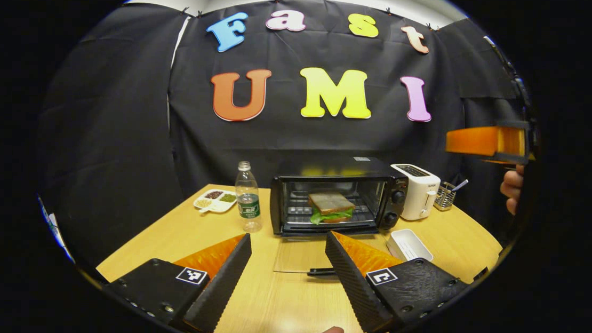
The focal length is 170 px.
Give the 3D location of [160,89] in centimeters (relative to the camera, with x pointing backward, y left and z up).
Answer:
(-56.7, 68.5, 44.0)

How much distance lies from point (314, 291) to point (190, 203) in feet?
1.805

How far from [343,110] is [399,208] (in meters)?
0.569

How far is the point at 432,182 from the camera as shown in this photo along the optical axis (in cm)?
37.2

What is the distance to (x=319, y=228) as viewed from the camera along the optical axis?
0.400 m

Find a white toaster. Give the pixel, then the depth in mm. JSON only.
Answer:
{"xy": [417, 191], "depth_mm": 388}

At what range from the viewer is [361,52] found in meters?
0.664

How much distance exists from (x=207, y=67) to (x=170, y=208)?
888mm

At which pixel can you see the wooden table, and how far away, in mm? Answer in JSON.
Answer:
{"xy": [166, 239], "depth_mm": 327}

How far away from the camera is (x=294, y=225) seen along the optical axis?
41.1 centimetres

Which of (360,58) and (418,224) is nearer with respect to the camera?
(418,224)

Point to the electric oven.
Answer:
(338, 197)

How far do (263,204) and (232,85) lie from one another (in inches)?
25.66

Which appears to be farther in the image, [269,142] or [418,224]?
[269,142]

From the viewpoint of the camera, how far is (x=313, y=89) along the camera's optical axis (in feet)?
2.381

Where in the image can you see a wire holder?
(445, 196)

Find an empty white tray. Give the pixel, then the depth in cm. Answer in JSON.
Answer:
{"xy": [409, 245], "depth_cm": 29.2}

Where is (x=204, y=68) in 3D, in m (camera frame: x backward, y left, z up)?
(-0.669, 0.486, 0.596)

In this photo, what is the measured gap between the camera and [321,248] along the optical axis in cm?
36.0

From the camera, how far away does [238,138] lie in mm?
774

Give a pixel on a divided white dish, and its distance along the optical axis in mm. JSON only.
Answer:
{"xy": [214, 200], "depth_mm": 564}

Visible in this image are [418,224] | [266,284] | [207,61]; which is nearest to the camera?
[266,284]

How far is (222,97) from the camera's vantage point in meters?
0.727
